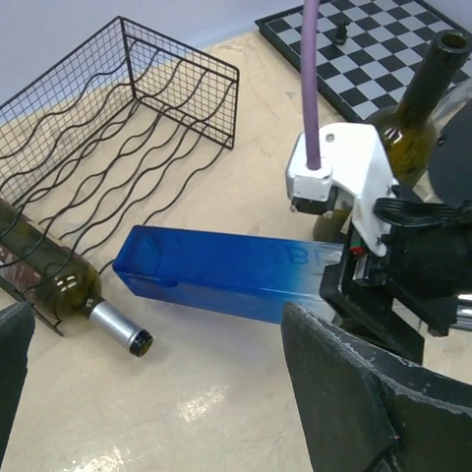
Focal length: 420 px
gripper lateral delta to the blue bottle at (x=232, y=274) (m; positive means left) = -0.055
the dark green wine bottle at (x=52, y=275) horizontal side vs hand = left
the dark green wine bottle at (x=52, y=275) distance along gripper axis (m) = 0.196
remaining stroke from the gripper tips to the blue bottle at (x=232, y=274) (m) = 0.143
